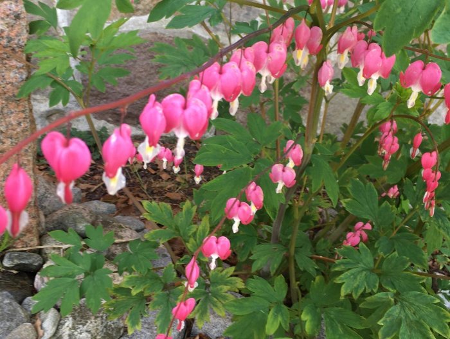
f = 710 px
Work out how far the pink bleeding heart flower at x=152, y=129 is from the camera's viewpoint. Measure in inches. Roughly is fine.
15 in
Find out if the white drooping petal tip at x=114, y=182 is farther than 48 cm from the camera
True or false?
False
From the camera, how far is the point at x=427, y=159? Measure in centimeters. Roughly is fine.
54 cm
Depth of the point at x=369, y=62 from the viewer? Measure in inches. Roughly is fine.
18 in
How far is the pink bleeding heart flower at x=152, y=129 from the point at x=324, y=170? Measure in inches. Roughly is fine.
8 in
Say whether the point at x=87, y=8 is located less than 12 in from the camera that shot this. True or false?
False
